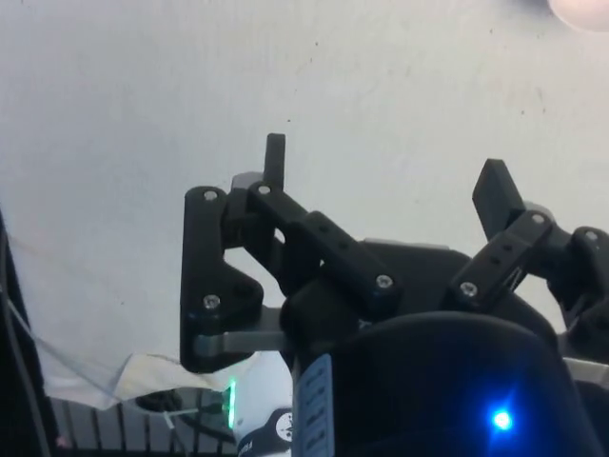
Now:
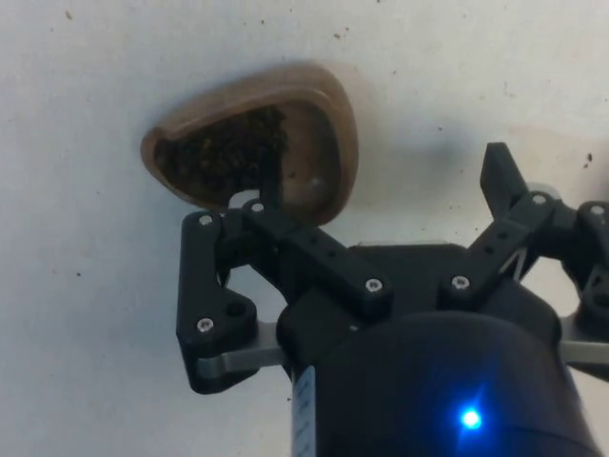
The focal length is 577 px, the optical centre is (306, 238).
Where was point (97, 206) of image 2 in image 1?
out of view
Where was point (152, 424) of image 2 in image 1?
[203, 140]
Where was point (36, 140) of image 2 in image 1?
out of view
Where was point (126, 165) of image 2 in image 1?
out of view
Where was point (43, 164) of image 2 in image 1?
out of view
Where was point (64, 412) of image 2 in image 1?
[137, 127]
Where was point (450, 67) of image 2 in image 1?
out of view
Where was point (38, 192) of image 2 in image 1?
out of view
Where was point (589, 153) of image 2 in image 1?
out of view
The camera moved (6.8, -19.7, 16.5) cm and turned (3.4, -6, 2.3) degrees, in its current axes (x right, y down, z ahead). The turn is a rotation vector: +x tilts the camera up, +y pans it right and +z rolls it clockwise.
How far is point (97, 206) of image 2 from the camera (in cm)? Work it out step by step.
In image 1: out of view, so can't triangulate
Depth by eye: about 30.1 cm
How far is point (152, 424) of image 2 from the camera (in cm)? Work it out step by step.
In image 1: (203, 140)
Lens distortion: small
Without the rotation = (203, 140) rotated by (-3.4, 6, -2.3) degrees = (262, 179)
Parallax in y = 179 - 424 = -245 px
Pixels from centre = 179 - 238 = -59 px
Depth = (focal length * move down - pixels from centre * move ahead) / parallax = (577 * (-19.7) - (-59) * 16.5) / (-245) = (-11366.9 - (-973.5)) / (-245) = -10393.4 / (-245) = 42.4 cm
